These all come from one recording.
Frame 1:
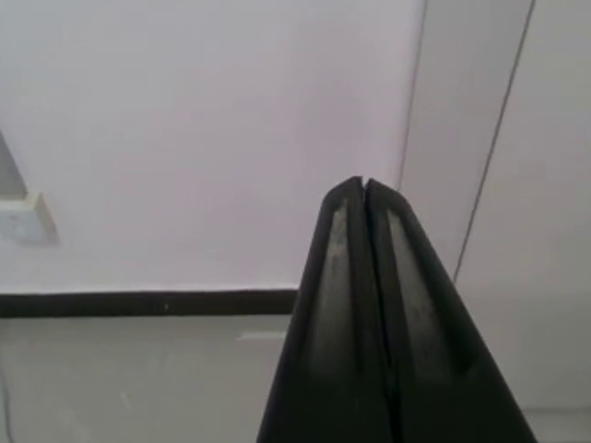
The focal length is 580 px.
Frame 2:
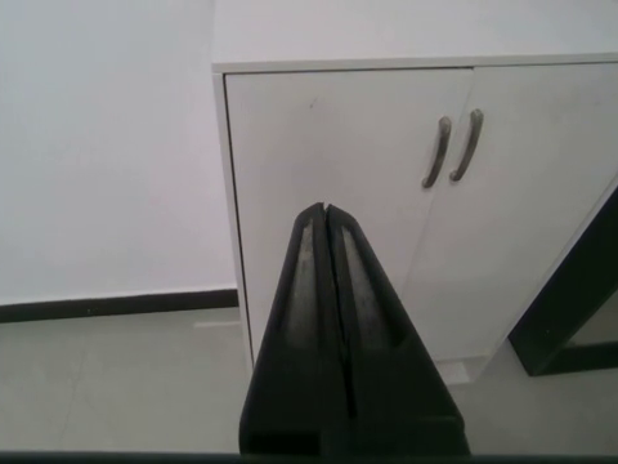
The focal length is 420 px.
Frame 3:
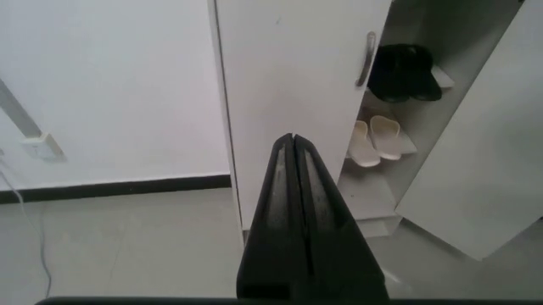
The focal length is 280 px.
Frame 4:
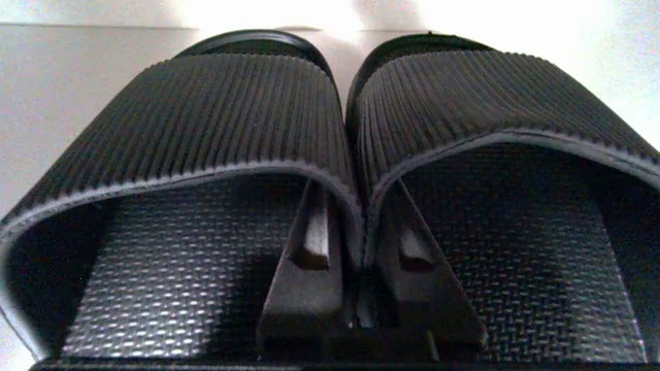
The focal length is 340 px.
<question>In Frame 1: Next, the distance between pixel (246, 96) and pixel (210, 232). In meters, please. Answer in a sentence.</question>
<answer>Measured point to point, pixel (246, 96) and pixel (210, 232) are 0.266 m apart.</answer>
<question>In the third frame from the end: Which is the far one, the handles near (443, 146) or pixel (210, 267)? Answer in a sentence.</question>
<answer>Checking the handles near (443, 146) against pixel (210, 267), the farther from the camera turns out to be pixel (210, 267).</answer>
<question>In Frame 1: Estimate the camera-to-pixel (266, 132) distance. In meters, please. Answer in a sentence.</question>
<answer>Pixel (266, 132) sits 0.802 m from the camera.</answer>
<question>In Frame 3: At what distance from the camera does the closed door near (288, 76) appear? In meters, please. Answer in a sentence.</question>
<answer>In camera coordinates, the closed door near (288, 76) has a depth of 0.449 m.</answer>
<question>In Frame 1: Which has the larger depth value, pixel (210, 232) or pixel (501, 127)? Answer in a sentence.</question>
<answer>From the camera's viewpoint, the farther of pixel (210, 232) and pixel (501, 127) is pixel (210, 232).</answer>
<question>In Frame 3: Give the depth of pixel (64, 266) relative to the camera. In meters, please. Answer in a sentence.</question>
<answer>The distance from the camera to pixel (64, 266) is 0.869 m.</answer>
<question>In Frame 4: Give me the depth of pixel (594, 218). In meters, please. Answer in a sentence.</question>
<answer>The range from the camera to pixel (594, 218) is 0.151 m.</answer>
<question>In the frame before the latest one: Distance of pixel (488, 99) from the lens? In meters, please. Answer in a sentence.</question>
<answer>From where the picture was taken, pixel (488, 99) is about 0.537 m away.</answer>
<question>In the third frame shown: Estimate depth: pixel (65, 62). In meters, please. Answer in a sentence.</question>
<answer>The camera sees pixel (65, 62) at a depth of 0.674 m.</answer>
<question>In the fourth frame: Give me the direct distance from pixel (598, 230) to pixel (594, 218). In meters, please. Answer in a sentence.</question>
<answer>In the real scene, pixel (598, 230) and pixel (594, 218) are separated by 0.005 m, point to point.</answer>
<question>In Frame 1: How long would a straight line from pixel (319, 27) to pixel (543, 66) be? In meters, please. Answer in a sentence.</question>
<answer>The straight-line distance between pixel (319, 27) and pixel (543, 66) is 0.345 m.</answer>
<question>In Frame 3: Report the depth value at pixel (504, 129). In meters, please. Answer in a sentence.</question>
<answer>Seen from the camera, pixel (504, 129) lies at a depth of 0.548 m.</answer>
